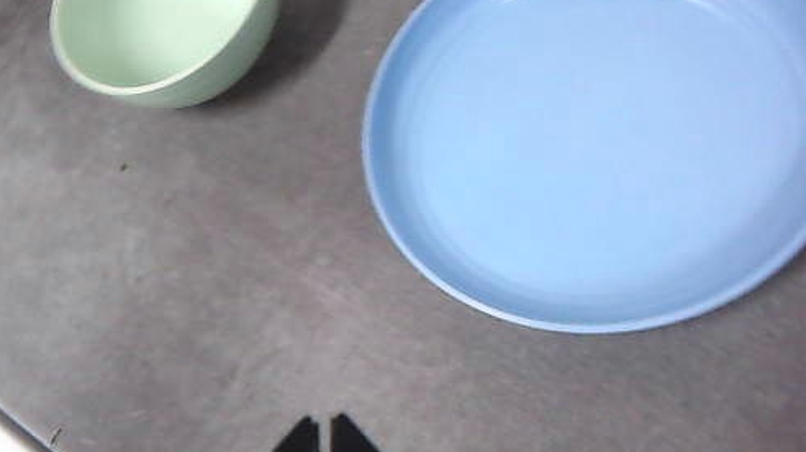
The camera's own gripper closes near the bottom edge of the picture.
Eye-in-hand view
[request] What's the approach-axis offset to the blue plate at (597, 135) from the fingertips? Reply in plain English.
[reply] 23.7 cm ahead.
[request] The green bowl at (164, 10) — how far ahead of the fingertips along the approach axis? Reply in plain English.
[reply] Roughly 38.7 cm.
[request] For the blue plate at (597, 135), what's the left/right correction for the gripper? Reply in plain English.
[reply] Should be 12.7 cm right.
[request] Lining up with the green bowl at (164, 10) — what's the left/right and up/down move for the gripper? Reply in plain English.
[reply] Correction is 9.8 cm left and 5.2 cm up.
